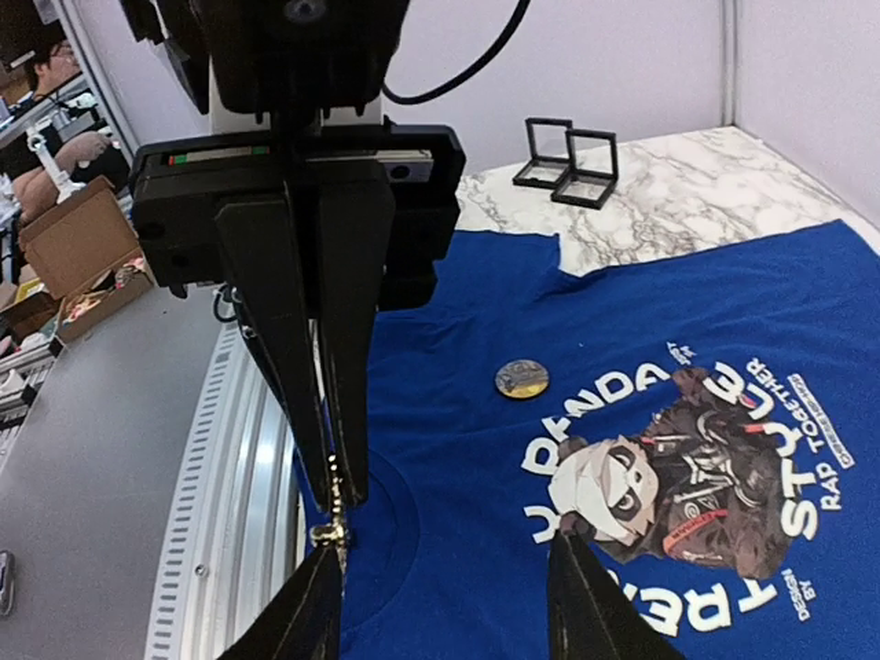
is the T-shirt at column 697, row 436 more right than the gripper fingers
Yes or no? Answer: Yes
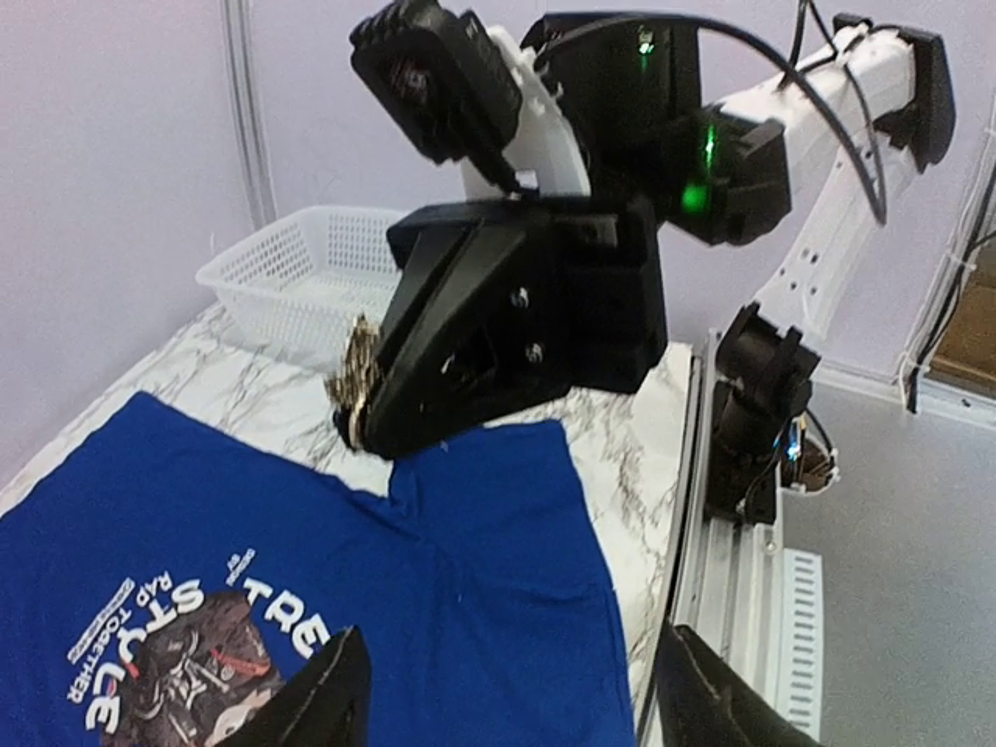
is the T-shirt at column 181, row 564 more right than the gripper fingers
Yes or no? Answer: No
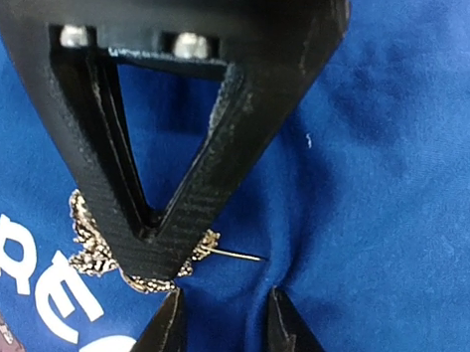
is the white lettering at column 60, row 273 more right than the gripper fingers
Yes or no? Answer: No
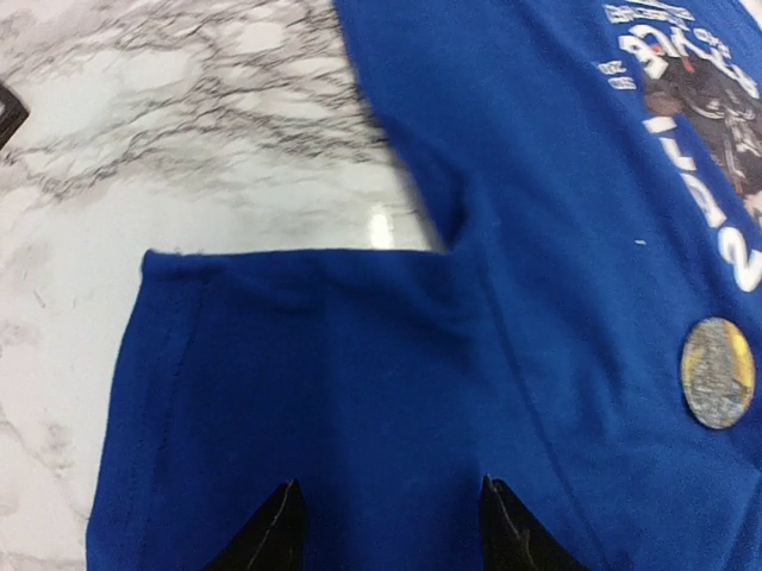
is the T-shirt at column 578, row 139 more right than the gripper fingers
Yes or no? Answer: Yes
